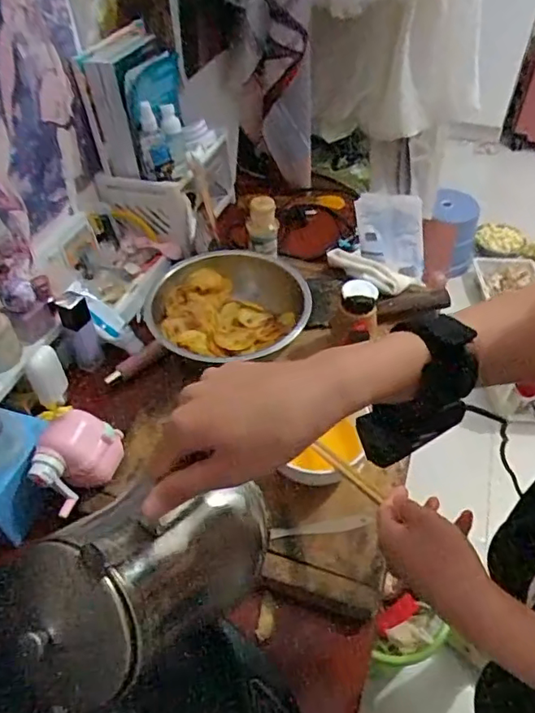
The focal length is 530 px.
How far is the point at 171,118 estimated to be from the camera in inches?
33.29

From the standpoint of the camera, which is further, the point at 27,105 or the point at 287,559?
the point at 27,105

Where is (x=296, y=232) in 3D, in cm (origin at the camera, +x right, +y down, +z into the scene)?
(5.6, -24.2, 104.1)

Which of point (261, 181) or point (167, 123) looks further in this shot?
point (261, 181)

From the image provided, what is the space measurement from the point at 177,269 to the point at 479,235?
1.761m

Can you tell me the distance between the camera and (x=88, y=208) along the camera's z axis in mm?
877

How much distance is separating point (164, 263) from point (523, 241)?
1.861 m

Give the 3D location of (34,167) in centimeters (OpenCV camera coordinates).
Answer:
(-32.5, -26.4, 74.6)

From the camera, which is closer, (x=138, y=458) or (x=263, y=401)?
(x=263, y=401)

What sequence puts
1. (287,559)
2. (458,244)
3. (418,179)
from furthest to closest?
(458,244)
(418,179)
(287,559)

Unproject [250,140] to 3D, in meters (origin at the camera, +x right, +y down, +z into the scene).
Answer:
(-0.033, -0.432, 1.064)

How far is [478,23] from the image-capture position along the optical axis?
1.101 metres

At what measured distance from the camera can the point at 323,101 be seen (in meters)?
1.156

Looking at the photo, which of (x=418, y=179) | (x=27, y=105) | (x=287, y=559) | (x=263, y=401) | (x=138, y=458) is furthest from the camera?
(x=418, y=179)

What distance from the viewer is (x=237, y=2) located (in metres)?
1.028

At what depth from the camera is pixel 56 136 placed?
2.533 ft

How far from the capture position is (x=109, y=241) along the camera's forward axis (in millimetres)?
886

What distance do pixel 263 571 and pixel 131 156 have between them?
2.242 feet

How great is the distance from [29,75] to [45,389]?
0.406m

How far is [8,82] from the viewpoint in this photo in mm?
660

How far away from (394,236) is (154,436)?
0.490m

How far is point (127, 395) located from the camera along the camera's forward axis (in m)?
0.735

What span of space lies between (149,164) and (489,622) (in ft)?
2.502
